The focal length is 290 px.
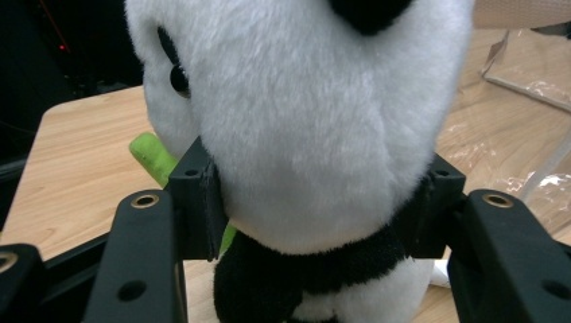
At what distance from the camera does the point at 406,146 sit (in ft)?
0.24

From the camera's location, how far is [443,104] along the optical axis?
0.240ft

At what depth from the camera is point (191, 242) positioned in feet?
0.26

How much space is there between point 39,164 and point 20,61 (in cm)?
115.8

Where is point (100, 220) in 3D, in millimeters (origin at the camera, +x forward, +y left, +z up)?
(243, 154, -50)

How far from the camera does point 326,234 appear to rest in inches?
3.28

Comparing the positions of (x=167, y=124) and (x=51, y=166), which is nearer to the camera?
(x=167, y=124)

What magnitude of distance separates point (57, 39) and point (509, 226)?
2056mm

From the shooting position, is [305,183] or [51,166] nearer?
[305,183]

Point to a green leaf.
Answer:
[151,155]

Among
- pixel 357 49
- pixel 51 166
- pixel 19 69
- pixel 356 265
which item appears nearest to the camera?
pixel 357 49

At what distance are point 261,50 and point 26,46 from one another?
147.0 centimetres

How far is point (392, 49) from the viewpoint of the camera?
0.227 feet

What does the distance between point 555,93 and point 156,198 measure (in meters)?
0.48

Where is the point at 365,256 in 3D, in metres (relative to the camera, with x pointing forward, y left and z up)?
(0.098, -0.027, -0.032)

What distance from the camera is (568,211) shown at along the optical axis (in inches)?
8.99

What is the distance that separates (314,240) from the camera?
8.5 centimetres

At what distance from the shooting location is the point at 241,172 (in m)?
0.08
